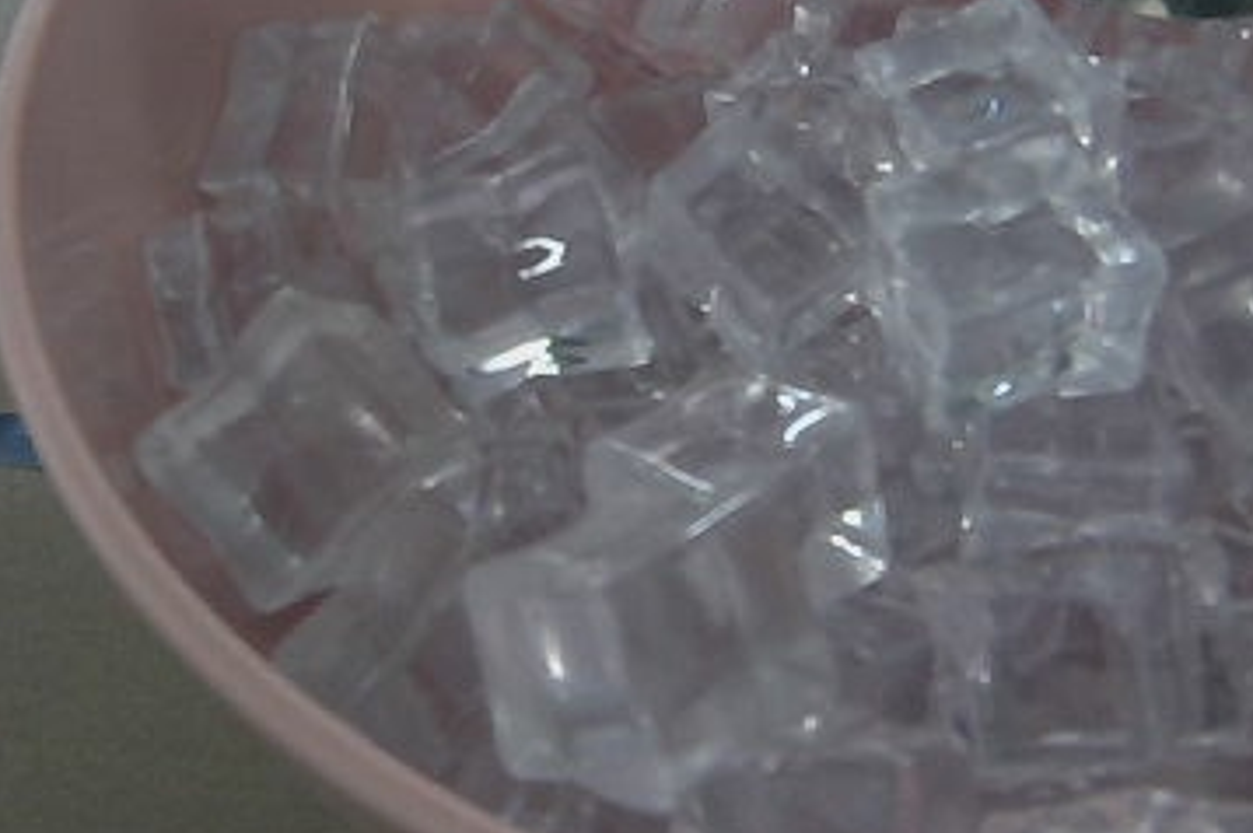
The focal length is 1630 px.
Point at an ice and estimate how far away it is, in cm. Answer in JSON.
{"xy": [323, 418], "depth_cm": 16.8}
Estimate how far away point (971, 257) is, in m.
0.183
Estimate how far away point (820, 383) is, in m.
0.183
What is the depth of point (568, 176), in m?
0.199
